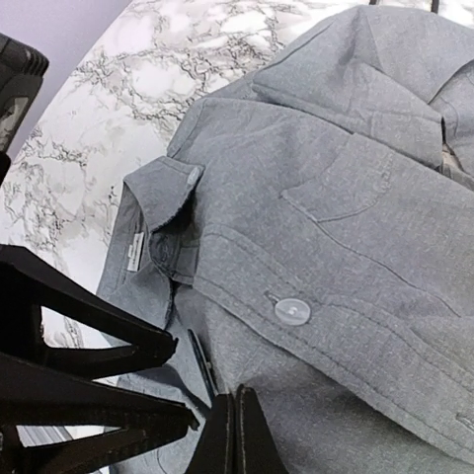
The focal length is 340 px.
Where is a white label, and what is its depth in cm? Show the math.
Location: (135, 251)
Endpoints: (132, 270), (138, 233)
Apparent size = √((138 − 132)² + (270 − 233)²) = 37 px
True size ≈ 3.0 cm
Depth = focal length × true size / apparent size = 340 × 3.0 / 37 = 27.6 cm
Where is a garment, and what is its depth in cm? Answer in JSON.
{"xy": [302, 193], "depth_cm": 17.8}
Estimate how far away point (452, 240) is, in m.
0.145
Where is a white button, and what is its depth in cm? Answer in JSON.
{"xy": [293, 311], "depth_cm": 14.7}
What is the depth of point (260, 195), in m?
0.179
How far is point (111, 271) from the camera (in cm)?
27.3
